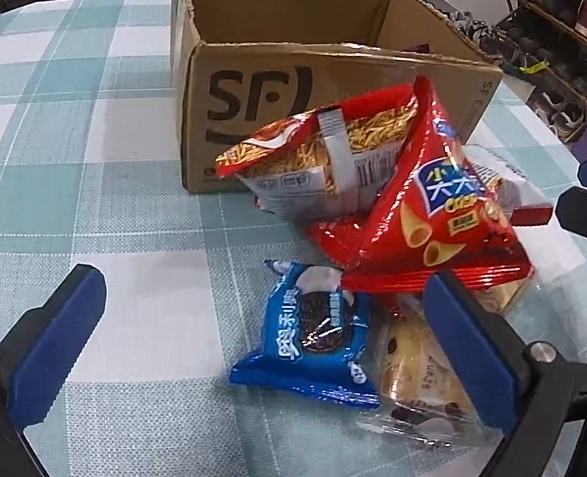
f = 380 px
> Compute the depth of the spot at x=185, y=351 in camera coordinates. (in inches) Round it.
7
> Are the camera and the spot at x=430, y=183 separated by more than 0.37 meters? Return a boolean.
false
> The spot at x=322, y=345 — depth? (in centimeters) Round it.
17
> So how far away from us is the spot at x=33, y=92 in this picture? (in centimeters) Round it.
27
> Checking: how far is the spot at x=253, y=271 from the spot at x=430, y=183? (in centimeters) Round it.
11
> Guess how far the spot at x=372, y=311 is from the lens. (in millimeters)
206
